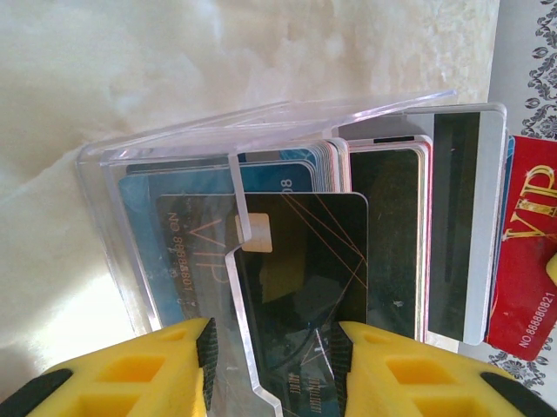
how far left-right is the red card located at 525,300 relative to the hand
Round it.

10 cm to the right.

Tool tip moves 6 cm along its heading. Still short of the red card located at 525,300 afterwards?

No.

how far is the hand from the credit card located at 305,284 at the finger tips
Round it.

About 2 cm.

